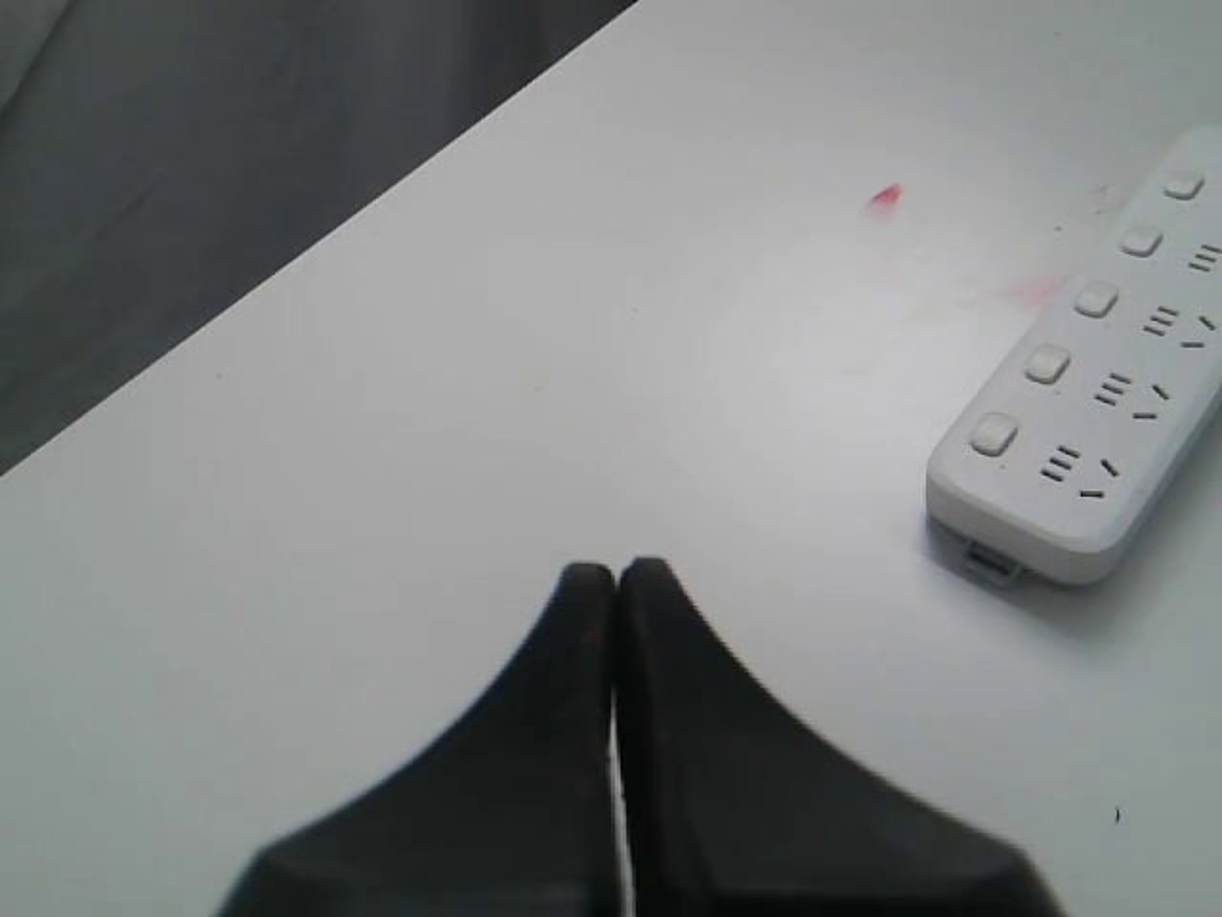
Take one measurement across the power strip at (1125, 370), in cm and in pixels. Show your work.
Physical size ~ 7.7 cm
Edge pixels: (1045, 308), (1202, 430)
Size in pixels = sqrt((1202 - 1045)**2 + (430 - 308)**2) = 199 px
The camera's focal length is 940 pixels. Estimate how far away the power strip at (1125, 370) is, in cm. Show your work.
Distance = focal length * physical size / size in pixels = 940 * 7.7 / 199 = 36.4 cm
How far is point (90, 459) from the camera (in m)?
0.535
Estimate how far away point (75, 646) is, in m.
0.446
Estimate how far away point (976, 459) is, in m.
0.358
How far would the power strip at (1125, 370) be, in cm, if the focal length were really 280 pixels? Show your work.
Distance = focal length * physical size / size in pixels = 280 * 7.7 / 199 = 10.8 cm
